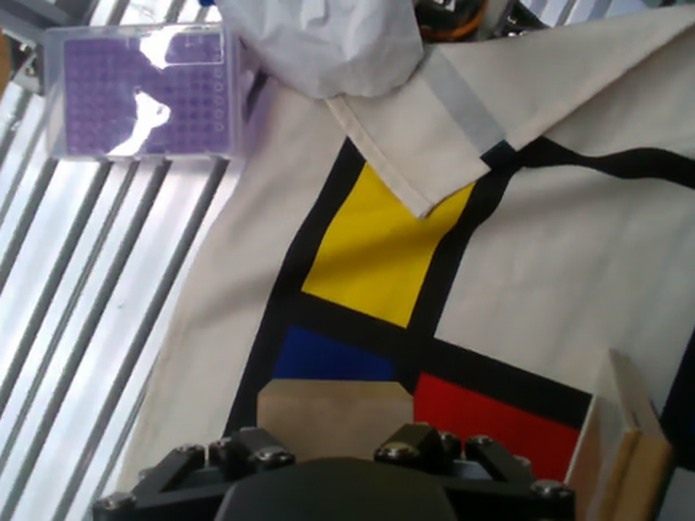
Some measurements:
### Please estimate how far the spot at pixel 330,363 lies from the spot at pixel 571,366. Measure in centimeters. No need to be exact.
17 centimeters.

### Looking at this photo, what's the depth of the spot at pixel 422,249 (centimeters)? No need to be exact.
47 centimeters.

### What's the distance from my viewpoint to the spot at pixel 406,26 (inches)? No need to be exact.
16 inches.

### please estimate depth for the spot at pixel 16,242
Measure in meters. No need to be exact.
0.51 meters.

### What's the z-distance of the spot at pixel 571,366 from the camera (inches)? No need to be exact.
18 inches.

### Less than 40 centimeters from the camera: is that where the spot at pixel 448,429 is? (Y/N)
N.

